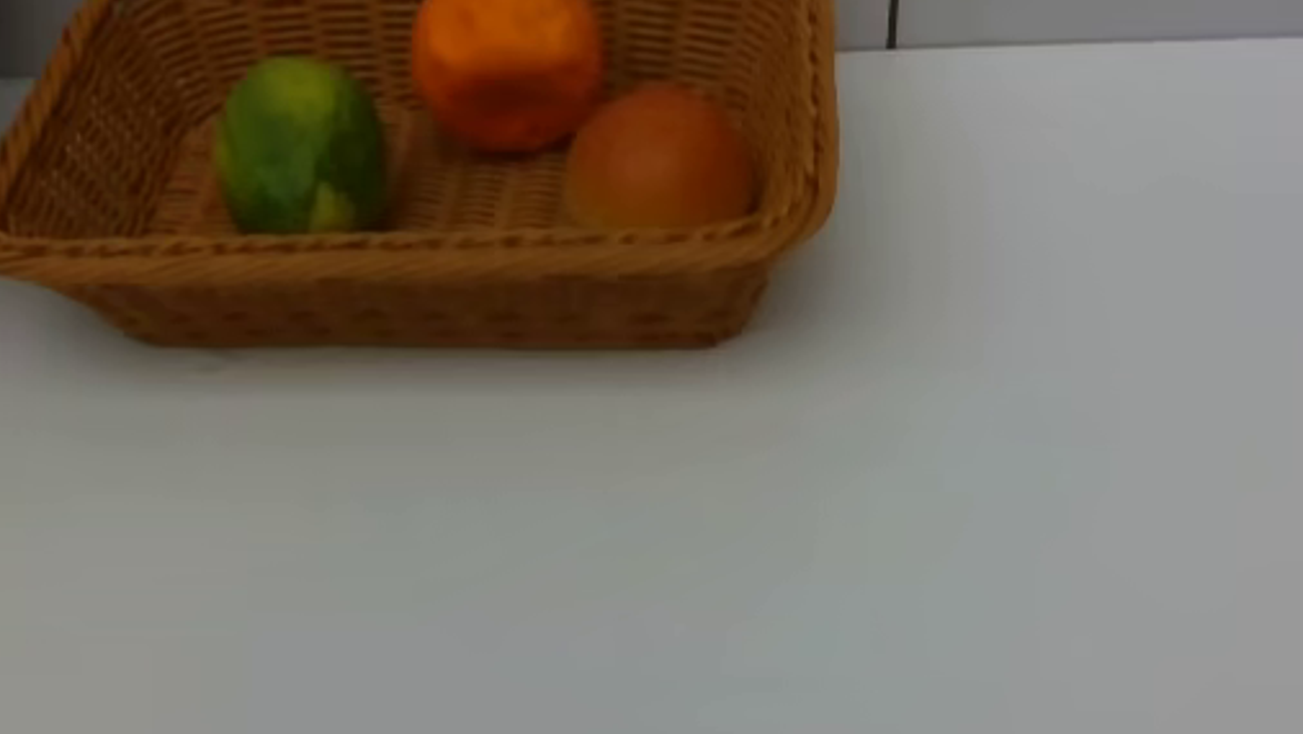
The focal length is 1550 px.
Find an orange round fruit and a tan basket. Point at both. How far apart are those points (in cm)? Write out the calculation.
Orange round fruit: at (506, 45), depth ≈ 56.7 cm
Tan basket: at (99, 204), depth ≈ 57.9 cm
Difference in the image plane ≈ 16.1 cm
Depth difference = 57.9 - 56.7 = 1.2 cm
Straight-line distance = √(difference in the image plane² + depth difference²) = √(16.1² + 1.2²) = 16.1 cm
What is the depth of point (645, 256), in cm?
48.2
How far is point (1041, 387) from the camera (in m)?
0.52
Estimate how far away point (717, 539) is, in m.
0.48
